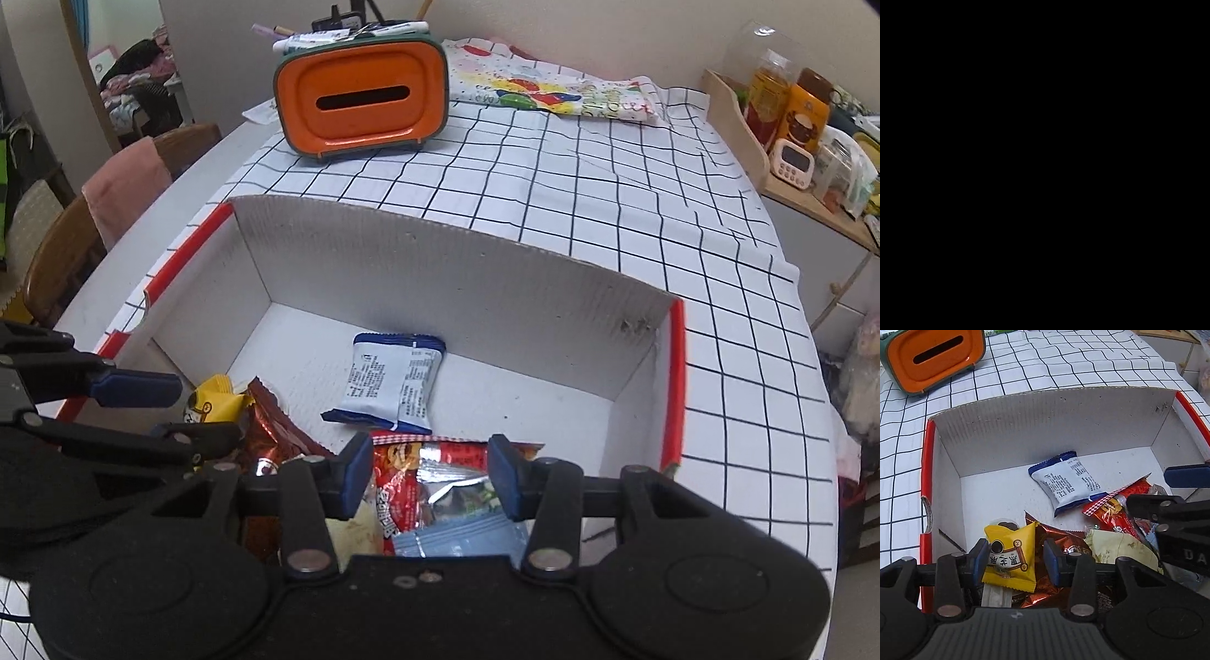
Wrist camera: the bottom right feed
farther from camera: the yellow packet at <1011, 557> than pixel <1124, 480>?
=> Nope
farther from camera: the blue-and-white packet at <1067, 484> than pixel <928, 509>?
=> Yep
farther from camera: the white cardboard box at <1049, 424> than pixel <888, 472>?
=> Nope
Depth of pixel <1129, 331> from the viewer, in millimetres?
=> About 499 millimetres
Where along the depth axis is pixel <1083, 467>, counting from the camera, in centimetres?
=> About 26.3 centimetres
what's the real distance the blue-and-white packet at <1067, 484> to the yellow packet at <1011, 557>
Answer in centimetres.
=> About 11.2 centimetres
